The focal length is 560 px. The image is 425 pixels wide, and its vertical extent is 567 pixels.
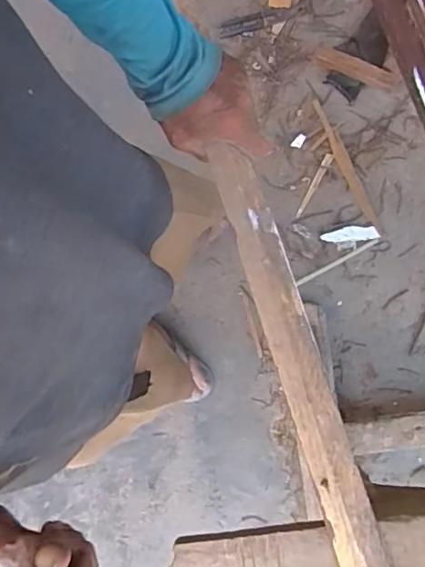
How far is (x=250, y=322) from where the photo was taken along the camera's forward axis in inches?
50.06

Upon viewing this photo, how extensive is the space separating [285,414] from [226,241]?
39.7 cm

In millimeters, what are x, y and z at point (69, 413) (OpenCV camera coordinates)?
(-115, 104, 485)

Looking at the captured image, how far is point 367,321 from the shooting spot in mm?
1246

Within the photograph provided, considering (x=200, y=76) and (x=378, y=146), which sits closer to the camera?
(x=200, y=76)

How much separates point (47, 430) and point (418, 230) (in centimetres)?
102.2

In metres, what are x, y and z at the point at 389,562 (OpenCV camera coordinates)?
(0.147, 0.227, 0.480)

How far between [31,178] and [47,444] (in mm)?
249

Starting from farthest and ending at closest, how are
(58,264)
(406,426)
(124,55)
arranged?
(406,426) > (124,55) > (58,264)

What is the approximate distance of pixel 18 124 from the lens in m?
0.301

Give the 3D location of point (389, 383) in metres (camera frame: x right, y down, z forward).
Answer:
(0.385, 0.213, 1.220)

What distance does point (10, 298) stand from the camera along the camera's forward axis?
1.074ft

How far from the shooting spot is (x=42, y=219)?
31.8cm

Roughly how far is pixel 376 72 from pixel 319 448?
3.490ft

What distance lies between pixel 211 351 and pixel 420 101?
85.4cm

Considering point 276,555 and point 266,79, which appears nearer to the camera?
point 276,555

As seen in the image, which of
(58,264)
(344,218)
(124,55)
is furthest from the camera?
(344,218)

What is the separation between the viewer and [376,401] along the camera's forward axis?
121.9cm

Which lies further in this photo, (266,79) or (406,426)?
(266,79)

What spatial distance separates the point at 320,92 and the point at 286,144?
152 mm

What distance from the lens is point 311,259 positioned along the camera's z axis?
49.68 inches

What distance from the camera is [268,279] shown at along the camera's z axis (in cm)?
50.8

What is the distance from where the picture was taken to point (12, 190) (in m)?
0.291
